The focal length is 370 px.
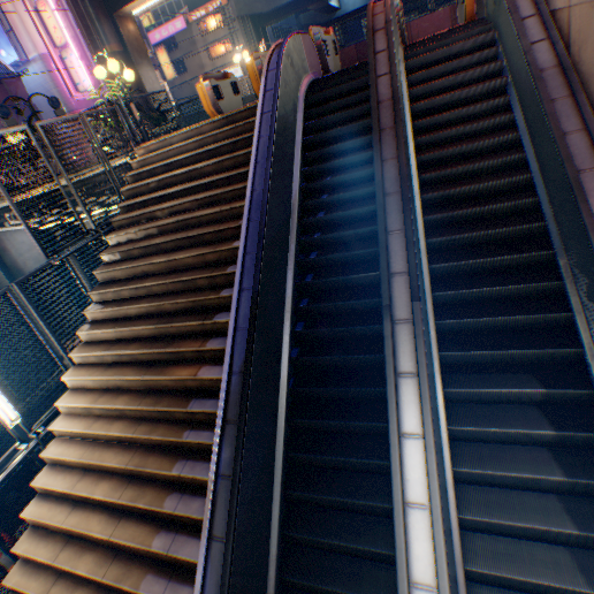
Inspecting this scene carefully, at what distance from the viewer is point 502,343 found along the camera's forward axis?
15.1 feet

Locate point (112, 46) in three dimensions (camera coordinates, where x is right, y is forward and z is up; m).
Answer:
(-9.53, 17.44, 12.92)

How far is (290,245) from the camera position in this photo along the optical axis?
596 cm

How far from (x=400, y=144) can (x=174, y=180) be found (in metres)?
5.02

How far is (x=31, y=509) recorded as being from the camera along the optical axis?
590cm

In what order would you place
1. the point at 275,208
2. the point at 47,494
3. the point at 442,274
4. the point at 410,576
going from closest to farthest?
the point at 410,576 < the point at 442,274 < the point at 275,208 < the point at 47,494

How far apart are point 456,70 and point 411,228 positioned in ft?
13.0

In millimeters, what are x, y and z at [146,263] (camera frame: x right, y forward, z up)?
(-2900, 6855, 665)

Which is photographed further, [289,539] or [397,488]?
[289,539]

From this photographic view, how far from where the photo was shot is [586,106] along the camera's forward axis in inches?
166

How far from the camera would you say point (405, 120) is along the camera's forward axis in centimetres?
601

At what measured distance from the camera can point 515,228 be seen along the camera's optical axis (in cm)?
499

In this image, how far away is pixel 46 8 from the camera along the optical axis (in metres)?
26.2

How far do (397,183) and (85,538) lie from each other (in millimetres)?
6738

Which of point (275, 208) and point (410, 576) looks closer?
point (410, 576)

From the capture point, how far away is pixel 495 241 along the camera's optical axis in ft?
16.9

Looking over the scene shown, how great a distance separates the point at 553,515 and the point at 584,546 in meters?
0.31

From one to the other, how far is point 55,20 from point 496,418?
1527 inches

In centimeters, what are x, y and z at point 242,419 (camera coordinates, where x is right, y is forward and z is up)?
(-63, 423, -137)

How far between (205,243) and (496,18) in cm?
617

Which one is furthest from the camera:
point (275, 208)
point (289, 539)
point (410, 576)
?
point (275, 208)

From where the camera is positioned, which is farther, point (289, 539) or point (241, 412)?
point (289, 539)

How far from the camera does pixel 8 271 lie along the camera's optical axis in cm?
1410
